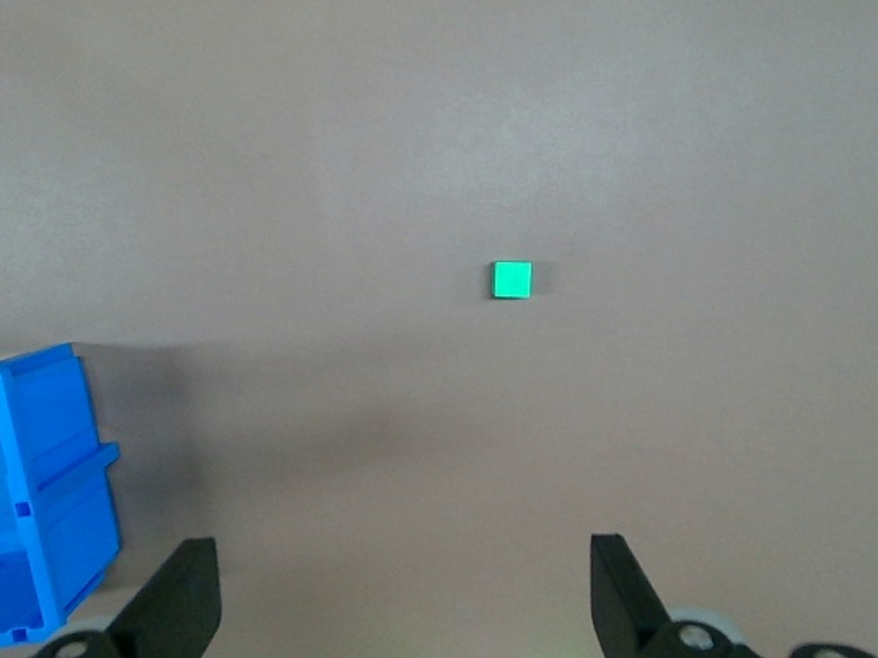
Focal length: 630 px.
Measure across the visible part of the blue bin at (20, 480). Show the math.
Physical size ≈ 25.4 cm
Opposite edges: (20, 357), (20, 642)
Size in the image = 642 − 357 = 285 px
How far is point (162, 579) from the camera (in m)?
0.128
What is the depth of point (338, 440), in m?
0.686
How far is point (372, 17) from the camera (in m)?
0.623
